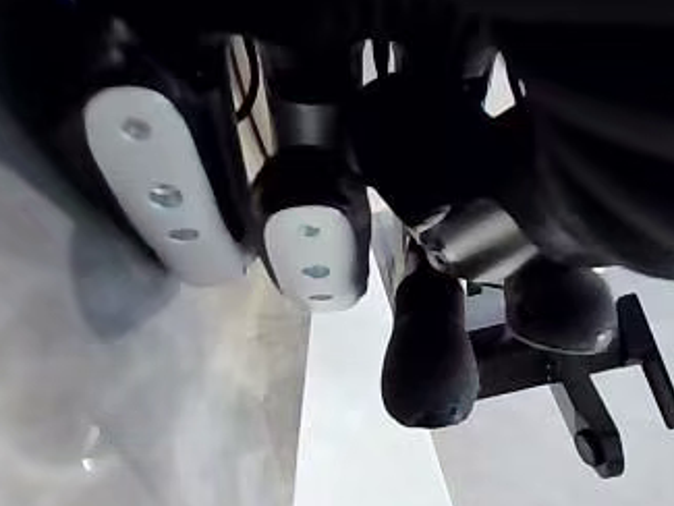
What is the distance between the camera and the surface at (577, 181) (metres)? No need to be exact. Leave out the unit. 0.06
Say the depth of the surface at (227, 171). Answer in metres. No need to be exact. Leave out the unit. 0.10
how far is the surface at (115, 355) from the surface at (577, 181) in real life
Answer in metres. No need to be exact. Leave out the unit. 0.07
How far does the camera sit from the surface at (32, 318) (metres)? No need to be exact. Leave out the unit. 0.08
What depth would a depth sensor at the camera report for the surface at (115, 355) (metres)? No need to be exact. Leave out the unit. 0.09
